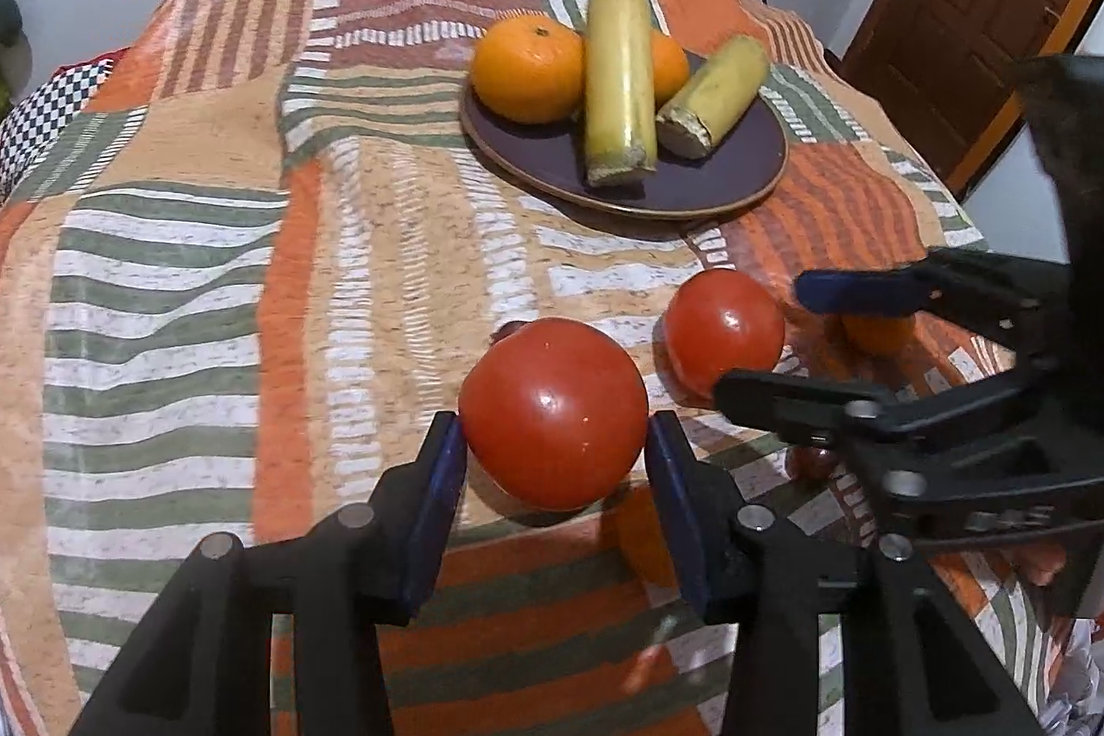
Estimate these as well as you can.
1. If this scene were split into depth-ordered layers for compositing, would the layer for the small orange located at (528, 61) sit above the layer for the red tomato located at (555, 405)?
A. no
B. yes
A.
2. Suppose the small orange located at (528, 61) and the red tomato located at (555, 405) traded spots. Would the small orange located at (528, 61) then be farther from the camera than the red tomato located at (555, 405)?
A. yes
B. no
B.
